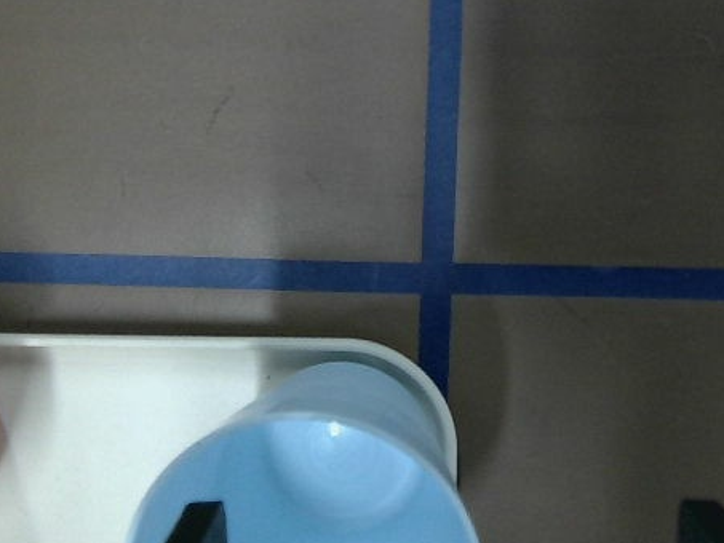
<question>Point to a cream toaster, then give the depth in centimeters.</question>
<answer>Not in frame</answer>
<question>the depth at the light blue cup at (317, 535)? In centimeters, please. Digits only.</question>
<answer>23.5</answer>
